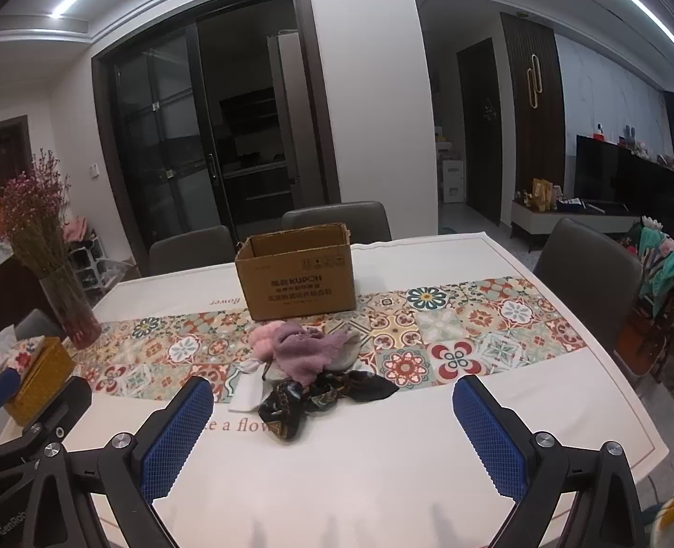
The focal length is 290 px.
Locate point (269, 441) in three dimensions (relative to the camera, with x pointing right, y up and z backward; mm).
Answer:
(-97, -239, -361)

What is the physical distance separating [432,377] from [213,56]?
393.3 cm

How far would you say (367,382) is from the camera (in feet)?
1.363

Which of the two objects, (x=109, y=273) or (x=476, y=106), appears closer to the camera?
(x=109, y=273)

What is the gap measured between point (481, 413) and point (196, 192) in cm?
201.9

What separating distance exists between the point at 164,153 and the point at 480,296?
77.70 inches

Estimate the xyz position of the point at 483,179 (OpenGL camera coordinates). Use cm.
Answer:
(172.0, 113.8, -300.3)

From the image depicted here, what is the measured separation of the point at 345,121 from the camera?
4.821 feet

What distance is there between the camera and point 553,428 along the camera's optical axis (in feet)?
0.957

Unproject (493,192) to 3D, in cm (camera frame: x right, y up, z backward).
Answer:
(173.7, 92.8, -284.2)

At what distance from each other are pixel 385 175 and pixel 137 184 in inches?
67.37

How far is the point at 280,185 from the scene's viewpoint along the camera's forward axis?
350.1 cm

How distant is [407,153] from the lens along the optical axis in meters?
1.551

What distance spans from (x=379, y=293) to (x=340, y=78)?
4.317 feet

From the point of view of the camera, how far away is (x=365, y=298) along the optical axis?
0.658 meters

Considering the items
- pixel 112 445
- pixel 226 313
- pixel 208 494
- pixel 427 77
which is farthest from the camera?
pixel 427 77

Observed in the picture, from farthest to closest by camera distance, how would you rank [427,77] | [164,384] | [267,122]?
1. [267,122]
2. [427,77]
3. [164,384]

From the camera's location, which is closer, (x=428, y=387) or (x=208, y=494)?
(x=208, y=494)

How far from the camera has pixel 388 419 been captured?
1.232 ft

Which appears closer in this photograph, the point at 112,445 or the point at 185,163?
the point at 112,445

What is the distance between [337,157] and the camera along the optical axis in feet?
5.148

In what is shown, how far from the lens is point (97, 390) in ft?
1.487

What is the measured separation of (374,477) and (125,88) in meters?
2.408
